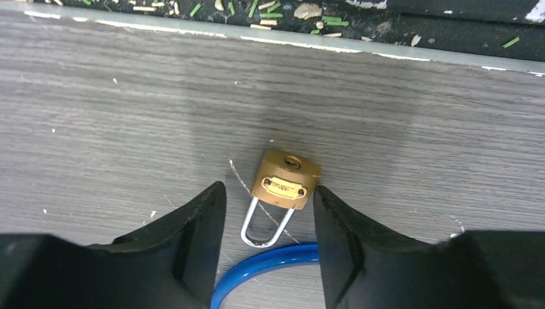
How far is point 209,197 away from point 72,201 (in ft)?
0.40

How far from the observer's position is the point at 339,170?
14.4cm

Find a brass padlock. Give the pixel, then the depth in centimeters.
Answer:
[286,180], 13.4 centimeters

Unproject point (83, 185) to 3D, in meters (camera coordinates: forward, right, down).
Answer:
(0.169, -0.116, 0.018)

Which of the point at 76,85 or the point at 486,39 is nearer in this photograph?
the point at 486,39

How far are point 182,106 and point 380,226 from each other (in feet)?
0.32

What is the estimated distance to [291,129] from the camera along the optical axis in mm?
132

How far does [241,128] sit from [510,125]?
12.0 centimetres

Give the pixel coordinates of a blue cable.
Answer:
(292,252)

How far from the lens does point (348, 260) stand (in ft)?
0.25

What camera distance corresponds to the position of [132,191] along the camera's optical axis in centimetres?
16.8

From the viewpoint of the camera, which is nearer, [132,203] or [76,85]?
[76,85]

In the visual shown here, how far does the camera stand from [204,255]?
0.322ft

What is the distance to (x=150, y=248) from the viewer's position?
0.197 feet

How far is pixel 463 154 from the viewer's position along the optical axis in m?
0.13

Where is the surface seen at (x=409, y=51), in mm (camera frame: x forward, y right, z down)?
(108, 54, -41)

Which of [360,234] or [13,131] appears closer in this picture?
[360,234]

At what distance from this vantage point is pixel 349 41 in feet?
0.36

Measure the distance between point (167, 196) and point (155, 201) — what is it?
10mm
